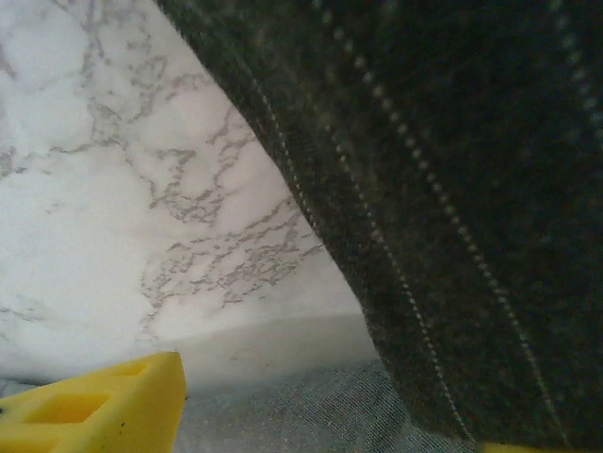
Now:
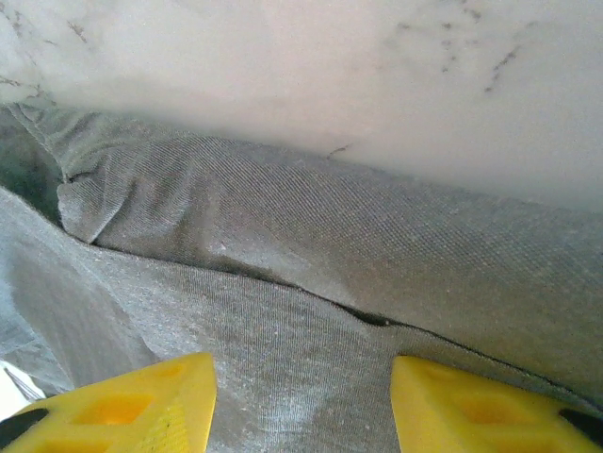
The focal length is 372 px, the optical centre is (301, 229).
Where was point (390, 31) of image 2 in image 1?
[132, 341]
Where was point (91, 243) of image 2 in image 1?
out of view
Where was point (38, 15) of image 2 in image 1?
out of view
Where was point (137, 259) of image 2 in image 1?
out of view
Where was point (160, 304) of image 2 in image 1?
out of view
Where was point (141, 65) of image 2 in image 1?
[41, 351]
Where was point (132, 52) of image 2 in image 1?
[33, 346]
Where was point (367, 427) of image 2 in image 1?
out of view
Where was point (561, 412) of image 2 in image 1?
on the gripper
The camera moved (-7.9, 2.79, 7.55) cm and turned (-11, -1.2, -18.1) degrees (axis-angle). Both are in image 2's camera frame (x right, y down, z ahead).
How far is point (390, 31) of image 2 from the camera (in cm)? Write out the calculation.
Match in image 1: (132, 341)
Lens distortion: small
Corrected for the turn = (132, 341) rotated by (11, 1.2, 18.1) degrees = (131, 213)
Shift in x = 131 - 390 = -259 px
Pixels from centre = 131 - 301 = -170 px
Depth = (focal length * move right - pixels from centre * move ahead) / shift = (372 * (-7.9) - (-170) * 7.55) / (-259) = (-2938.8 - (-1283.5)) / (-259) = -1655.3 / (-259) = 6.4 cm
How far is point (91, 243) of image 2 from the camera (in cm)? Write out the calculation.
Match in image 1: out of view, so can't triangulate
Depth ≈ 11.4 cm
